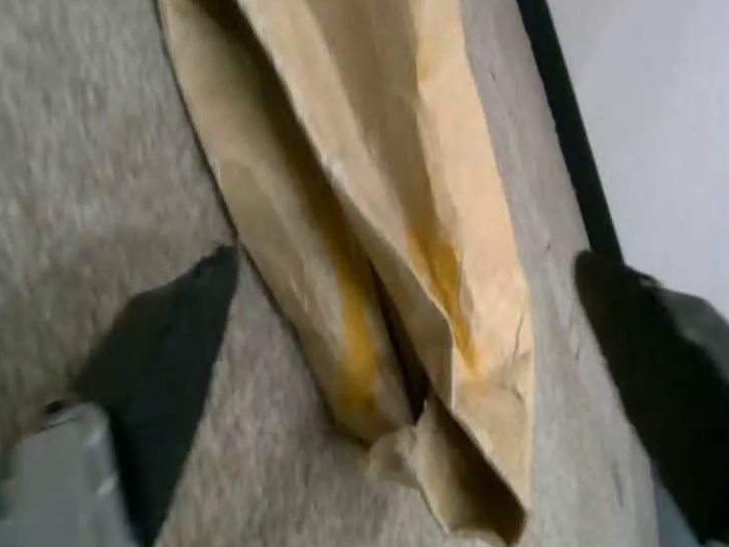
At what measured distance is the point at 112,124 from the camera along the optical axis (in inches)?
5.24

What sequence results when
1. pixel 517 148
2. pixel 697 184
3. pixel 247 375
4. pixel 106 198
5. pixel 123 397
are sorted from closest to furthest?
pixel 123 397
pixel 106 198
pixel 247 375
pixel 517 148
pixel 697 184

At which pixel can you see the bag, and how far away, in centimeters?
[370, 215], 15.8 centimeters

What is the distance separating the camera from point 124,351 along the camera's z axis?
8.7cm

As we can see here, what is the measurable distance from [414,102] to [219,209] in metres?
0.069

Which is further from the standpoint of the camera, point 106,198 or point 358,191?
point 358,191

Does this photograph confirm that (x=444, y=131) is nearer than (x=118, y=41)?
No

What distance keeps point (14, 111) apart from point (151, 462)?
0.241ft

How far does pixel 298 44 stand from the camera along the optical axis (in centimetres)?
15.7

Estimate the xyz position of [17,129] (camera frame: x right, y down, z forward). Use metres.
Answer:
(-0.078, -0.024, 0.112)

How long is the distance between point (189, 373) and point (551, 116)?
87.1 centimetres

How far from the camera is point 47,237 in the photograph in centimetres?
11.2

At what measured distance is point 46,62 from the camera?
4.76 inches

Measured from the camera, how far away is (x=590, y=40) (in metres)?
0.823

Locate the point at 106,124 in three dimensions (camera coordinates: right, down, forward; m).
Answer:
(-0.069, -0.030, 0.131)

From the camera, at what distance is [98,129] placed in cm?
12.9

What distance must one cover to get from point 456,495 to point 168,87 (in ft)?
0.428

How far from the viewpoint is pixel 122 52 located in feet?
0.460
